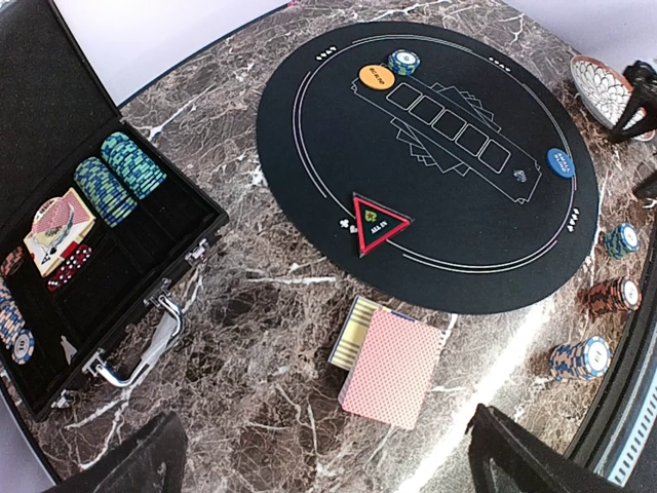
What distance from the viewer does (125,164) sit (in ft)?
1.106

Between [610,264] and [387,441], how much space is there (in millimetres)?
360

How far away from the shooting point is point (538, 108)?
44.1 cm

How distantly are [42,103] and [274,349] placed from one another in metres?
0.370

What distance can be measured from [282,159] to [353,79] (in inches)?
6.45

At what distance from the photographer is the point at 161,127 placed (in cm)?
40.3

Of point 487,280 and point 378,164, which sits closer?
point 487,280

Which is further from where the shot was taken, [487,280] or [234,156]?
[234,156]

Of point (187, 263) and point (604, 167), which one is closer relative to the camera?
point (187, 263)

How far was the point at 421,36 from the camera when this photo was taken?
48.8 centimetres

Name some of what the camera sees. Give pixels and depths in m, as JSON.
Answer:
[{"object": "orange disc button", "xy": [377, 76], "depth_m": 0.438}, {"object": "red-pink-backed card deck", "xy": [395, 364], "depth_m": 0.275}, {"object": "red-edged triangle marker", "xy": [378, 222], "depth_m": 0.356}]

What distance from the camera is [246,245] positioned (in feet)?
1.141

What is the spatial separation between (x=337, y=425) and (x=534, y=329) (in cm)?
22.8

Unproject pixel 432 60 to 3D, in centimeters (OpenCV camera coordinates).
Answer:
(17.1, -28.4, 46.4)

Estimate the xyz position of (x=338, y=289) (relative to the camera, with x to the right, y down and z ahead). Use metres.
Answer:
(0.018, 0.039, 0.334)

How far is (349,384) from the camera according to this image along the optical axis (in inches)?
10.60

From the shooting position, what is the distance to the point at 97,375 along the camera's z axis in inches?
11.44

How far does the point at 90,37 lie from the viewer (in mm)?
327
